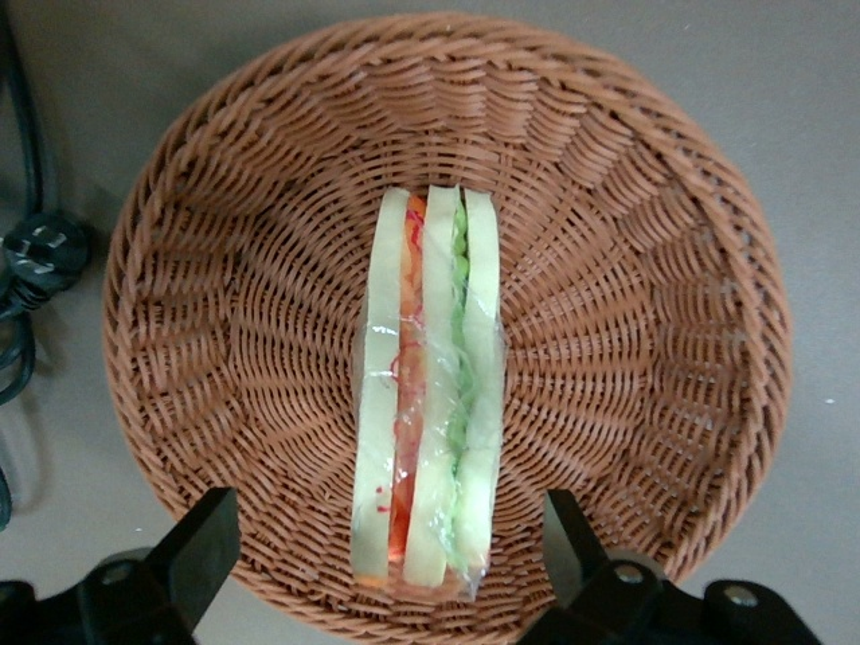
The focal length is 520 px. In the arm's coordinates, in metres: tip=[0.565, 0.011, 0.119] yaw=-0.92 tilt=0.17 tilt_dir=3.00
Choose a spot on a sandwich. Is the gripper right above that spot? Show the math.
Sandwich: pixel (426, 403)
Going straight down, the gripper lands at: (396, 492)
Error right in the image ~ 0.007 m
Error up in the image ~ 0.021 m
Image right, in the arm's axes = (cos(yaw), sin(yaw)) = (cos(-0.92), sin(-0.92)) = (0.606, -0.796)
Image up, in the arm's axes = (-sin(yaw), cos(yaw)) = (0.796, 0.606)
Move = error right * image right + error up * image up = 0.007 * (0.606, -0.796) + 0.021 * (0.796, 0.606) = (0.021, 0.007) m
Target = tip + move = (0.565, 0.011) + (0.021, 0.007) = (0.586, 0.018) m
Length of the move = sqrt(0.021**2 + 0.007**2) = 0.022 m
Lined up (within 0.02 m)? 0.022 >= 0.02, so no
